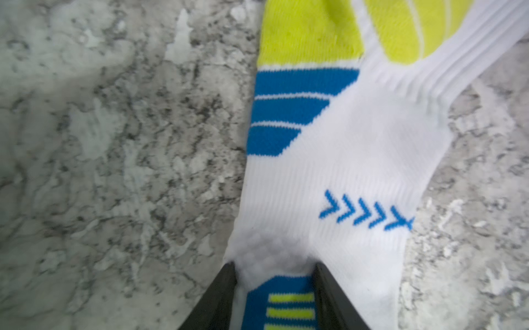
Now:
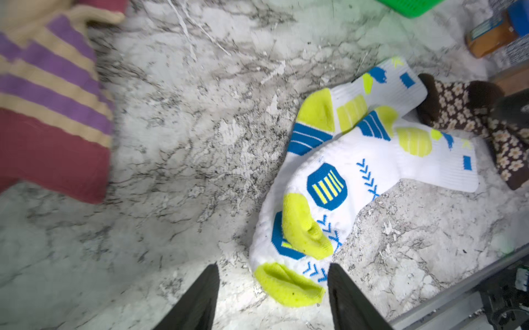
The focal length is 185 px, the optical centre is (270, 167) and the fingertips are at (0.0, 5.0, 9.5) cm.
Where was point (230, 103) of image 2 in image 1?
[81, 63]
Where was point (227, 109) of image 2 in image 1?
[78, 80]
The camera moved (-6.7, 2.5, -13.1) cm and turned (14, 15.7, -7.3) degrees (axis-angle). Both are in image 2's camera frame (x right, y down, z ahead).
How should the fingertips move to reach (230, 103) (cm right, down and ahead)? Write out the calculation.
Match in image 1: (81, 63)
Lens distortion: small
With the camera's turn undone = (81, 63) rotated by (-14, -15.7, 7.3) degrees = (-2, 59)
Shift in x = -2 - 230 = -232 px
Pixels from centre = -2 - 270 = -272 px
Depth = (focal length · move right - pixels from centre · move ahead) / shift = (185 · (-6.7) - (-272) · (-13.1)) / (-232) = (-1239.5 - 3563.2) / (-232) = -4802.7 / (-232) = 20.7 cm
Right of the camera ≈ -4.5 cm
Down from the camera ≈ -6.7 cm
Offset = (right, down, depth) - fingertips = (-4.5, -6.7, 20.7) - (0.0, 5.0, 9.5) = (-4.5, -11.7, 11.2) cm
Between the fingers? no
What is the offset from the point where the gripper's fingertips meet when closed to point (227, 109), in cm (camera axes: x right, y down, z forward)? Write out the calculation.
Match in image 1: (78, 80)
Lens distortion: small
With the camera's turn undone = (78, 80) rotated by (-14, -15.7, 7.3) degrees = (-17, 75)
Shift in x = -17 - 227 = -244 px
Pixels from centre = -17 - 270 = -287 px
Depth = (focal length · move right - pixels from centre · move ahead) / shift = (185 · (-6.7) - (-287) · (-13.1)) / (-244) = (-1239.5 - 3759.7) / (-244) = -4999.2 / (-244) = 20.5 cm
Right of the camera ≈ -4.8 cm
Down from the camera ≈ -6.1 cm
Offset = (right, down, depth) - fingertips = (-4.8, -6.1, 20.5) - (0.0, 5.0, 9.5) = (-4.8, -11.1, 11.0) cm
Between the fingers? no
